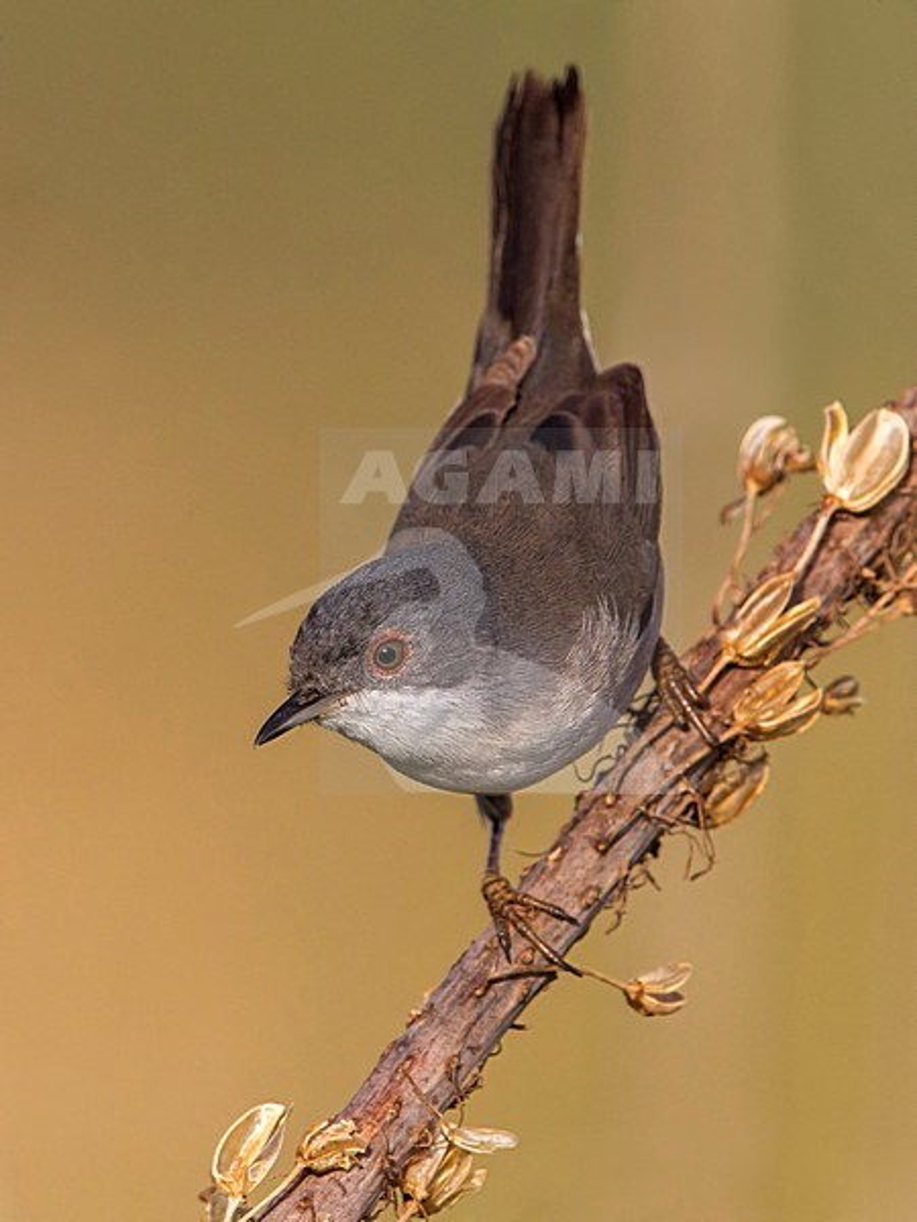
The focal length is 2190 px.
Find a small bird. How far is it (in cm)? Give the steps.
Pixel: (506, 532)
Edge pixels: (506, 954), (573, 68)
Apparent size = √((573 - 506)² + (954 - 68)²) = 889 px
Actual size ≈ 11.6 cm
Distance = focal length × actual size / apparent size = 2190 × 11.6 / 889 = 28.6 cm
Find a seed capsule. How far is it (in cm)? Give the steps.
Pixel: (862, 457)
Edge pixels: (842, 508), (881, 408)
Apparent size = √((881 - 842)² + (508 - 408)²) = 107 px
Actual size ≈ 1.2 cm
Distance = focal length × actual size / apparent size = 2190 × 1.2 / 107 = 24.6 cm
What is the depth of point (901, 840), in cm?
32.5
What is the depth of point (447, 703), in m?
0.27
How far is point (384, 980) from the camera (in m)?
0.30
